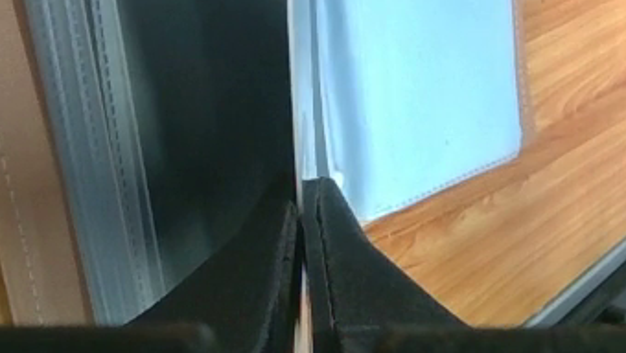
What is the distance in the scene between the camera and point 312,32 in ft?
0.55

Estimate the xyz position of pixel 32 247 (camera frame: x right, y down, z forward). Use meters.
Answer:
(-0.049, 0.012, 0.141)

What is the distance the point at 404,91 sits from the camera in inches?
7.70

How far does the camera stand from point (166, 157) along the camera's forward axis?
0.15 metres

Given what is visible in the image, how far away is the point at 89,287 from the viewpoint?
0.485 ft

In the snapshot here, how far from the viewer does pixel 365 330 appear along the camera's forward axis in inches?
3.23

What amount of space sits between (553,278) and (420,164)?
13.1 centimetres

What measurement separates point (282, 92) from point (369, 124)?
34mm

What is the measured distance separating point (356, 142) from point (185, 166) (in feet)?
0.17

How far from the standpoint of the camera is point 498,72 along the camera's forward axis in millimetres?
219

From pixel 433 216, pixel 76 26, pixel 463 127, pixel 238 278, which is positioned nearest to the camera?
pixel 238 278

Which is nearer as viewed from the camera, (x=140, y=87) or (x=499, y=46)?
(x=140, y=87)

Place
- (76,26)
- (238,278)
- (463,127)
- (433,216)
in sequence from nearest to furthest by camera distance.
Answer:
(238,278) < (76,26) < (463,127) < (433,216)

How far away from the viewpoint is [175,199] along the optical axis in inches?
5.89

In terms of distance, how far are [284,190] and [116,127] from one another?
3.1 centimetres

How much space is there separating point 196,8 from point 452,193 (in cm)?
12.4

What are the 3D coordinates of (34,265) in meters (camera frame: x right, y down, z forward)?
(-0.049, 0.016, 0.142)

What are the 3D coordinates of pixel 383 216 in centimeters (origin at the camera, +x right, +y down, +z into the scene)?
(1.8, 1.0, 20.4)

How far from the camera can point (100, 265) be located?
14.7 cm

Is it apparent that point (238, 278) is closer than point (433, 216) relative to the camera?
Yes

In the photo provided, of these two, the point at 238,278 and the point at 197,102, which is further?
the point at 197,102

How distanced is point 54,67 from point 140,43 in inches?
0.60

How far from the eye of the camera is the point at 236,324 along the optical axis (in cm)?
8.3
